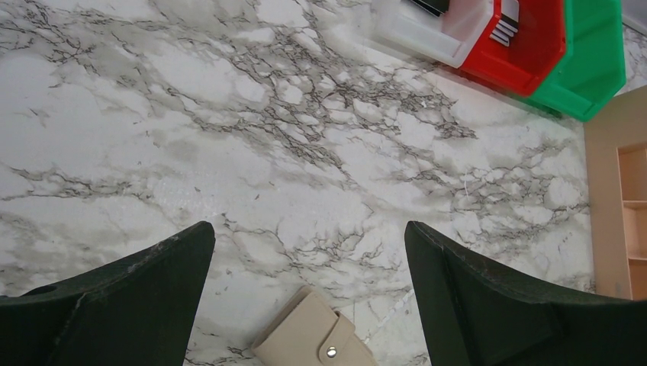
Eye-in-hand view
Query: Is the tan card holder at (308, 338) less than 5.1 inches away from the gripper tips or not?
Result: No.
